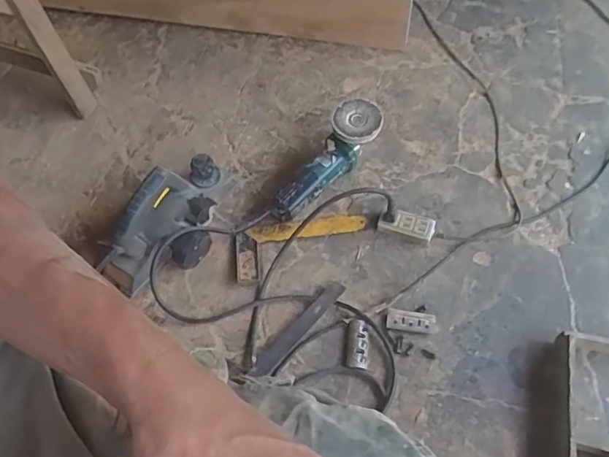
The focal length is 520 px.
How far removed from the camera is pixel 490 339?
86.7cm

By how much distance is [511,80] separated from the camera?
122.3cm

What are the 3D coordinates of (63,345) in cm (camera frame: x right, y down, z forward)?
(-13.0, 6.3, 28.3)

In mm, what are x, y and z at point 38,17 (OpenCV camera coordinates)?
(-504, -400, 993)

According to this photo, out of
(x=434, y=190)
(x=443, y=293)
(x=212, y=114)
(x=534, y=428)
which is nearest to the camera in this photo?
(x=534, y=428)

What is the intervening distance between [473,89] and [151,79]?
2.430 feet

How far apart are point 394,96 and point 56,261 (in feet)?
3.298

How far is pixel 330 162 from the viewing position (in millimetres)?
1000

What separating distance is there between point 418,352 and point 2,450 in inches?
25.88

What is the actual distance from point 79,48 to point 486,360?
1207 mm

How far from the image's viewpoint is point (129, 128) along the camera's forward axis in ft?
3.843

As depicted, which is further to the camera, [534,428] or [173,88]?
[173,88]

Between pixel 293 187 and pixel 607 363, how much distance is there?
1.987ft

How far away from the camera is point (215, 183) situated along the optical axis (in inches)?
38.60

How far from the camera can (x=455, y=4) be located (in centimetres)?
140.2

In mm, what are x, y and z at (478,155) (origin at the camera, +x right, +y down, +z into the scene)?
(365, -154, 1100)

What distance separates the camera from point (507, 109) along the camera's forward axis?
3.956 feet

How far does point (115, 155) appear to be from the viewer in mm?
1108

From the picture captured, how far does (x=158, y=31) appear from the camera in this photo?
1305 mm

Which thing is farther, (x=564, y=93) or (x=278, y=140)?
(x=564, y=93)

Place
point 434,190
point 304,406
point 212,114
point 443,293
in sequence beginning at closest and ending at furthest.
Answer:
point 304,406 → point 443,293 → point 434,190 → point 212,114

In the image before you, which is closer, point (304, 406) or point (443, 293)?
point (304, 406)

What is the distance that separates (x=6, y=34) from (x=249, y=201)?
0.849 meters
